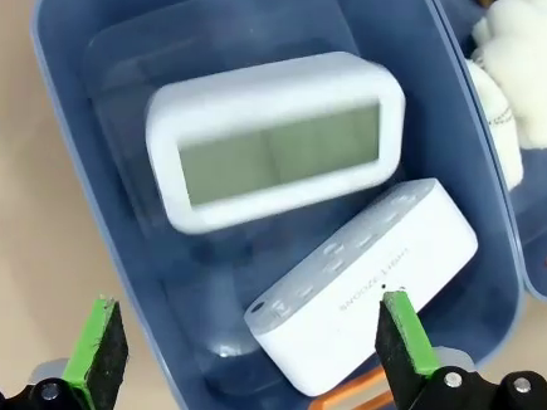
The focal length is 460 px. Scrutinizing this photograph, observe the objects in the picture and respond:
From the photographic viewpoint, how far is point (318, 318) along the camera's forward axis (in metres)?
0.226

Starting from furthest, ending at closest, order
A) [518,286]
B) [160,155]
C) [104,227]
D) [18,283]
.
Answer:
[18,283] > [518,286] > [160,155] > [104,227]

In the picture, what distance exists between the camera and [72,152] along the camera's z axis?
183mm

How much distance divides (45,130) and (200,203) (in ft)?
0.411

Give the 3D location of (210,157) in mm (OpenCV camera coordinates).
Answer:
(-31, -23, 220)

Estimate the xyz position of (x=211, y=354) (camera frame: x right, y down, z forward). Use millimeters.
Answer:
(-40, 99, 288)

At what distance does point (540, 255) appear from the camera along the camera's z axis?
0.310 metres

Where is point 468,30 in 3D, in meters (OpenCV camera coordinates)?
(0.159, -0.138, 0.327)

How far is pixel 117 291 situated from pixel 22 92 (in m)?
0.146

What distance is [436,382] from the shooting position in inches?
3.79

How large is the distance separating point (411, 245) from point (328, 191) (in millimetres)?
54

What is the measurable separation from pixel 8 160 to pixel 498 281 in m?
0.319

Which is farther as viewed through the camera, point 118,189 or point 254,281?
point 254,281

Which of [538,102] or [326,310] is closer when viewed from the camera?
[326,310]

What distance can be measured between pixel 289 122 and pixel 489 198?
4.83 inches

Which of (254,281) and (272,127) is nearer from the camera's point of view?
(272,127)

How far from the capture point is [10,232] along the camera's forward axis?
0.263 m

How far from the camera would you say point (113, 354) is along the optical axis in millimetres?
125

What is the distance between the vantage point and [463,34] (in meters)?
0.326

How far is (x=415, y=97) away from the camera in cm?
27.1

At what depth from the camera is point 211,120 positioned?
21.3 cm

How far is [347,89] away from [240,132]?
60 mm

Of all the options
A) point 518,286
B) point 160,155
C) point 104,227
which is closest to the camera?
point 104,227
